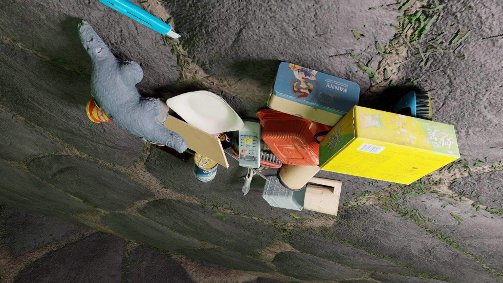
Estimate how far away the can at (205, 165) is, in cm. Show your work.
Opposite edges: (201, 154), (201, 181)
Real size ≈ 8.5 cm
Size in the image = 181 - 154 = 27 px
Focal length ≈ 360 px
Distance from the camera = focal length · real size / size in the image = 360 · 8.5 / 27 = 113.3 cm
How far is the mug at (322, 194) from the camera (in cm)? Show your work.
Opposite edges: (325, 178), (319, 212)
Real size ≈ 10.7 cm
Size in the image = √((325 - 319)² + (212 - 178)²) = 35 px
Distance from the camera = focal length · real size / size in the image = 360 · 10.7 / 35 = 110.1 cm
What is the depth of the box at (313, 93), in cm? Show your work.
Opposite edges: (274, 80), (358, 104)
Real size ≈ 17.2 cm
Size in the image = √((358 - 274)² + (104 - 80)²) = 87 px
Distance from the camera = focal length · real size / size in the image = 360 · 17.2 / 87 = 71.2 cm
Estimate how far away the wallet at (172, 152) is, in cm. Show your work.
Opposite edges: (155, 144), (187, 161)
Real size ≈ 11.5 cm
Size in the image = √((187 - 155)² + (161 - 144)²) = 36 px
Distance from the camera = focal length · real size / size in the image = 360 · 11.5 / 36 = 115.0 cm
